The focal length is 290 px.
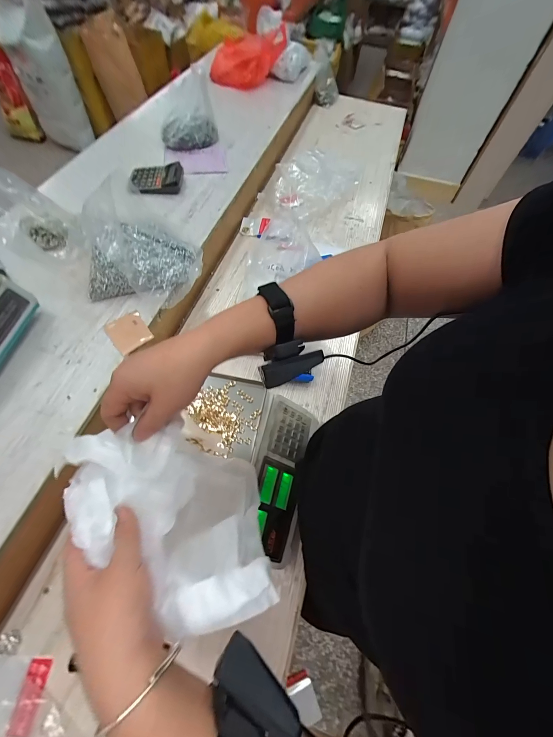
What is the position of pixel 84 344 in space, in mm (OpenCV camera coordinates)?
(-384, -48, 581)

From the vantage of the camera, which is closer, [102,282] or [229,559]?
[229,559]

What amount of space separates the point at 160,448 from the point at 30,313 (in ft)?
1.709

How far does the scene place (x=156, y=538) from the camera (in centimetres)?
27.7

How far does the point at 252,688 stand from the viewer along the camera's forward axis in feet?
0.690

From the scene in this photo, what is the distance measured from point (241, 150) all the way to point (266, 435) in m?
1.109

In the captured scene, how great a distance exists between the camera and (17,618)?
0.455 metres

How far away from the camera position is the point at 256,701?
0.206 meters

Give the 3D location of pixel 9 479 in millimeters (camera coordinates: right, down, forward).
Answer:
(-419, 174, 455)

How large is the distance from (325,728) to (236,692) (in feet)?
4.028

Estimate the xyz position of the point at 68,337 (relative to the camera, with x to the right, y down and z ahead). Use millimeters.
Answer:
(-418, -62, 583)

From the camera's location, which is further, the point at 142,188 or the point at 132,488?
the point at 142,188

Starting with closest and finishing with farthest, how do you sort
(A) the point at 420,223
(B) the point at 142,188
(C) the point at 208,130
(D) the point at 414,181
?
(B) the point at 142,188 → (C) the point at 208,130 → (A) the point at 420,223 → (D) the point at 414,181

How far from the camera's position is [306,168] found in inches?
37.67

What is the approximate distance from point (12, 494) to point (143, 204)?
71.9 centimetres

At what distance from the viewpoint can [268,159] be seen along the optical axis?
93.1cm

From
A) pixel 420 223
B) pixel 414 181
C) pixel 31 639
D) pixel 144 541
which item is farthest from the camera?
pixel 414 181

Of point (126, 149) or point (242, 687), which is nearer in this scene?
point (242, 687)

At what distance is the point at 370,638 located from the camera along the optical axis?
0.235 meters

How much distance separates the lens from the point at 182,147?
36.16 inches

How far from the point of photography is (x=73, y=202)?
113.4cm

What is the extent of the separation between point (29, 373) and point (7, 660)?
0.438 m

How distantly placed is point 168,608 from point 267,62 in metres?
1.782
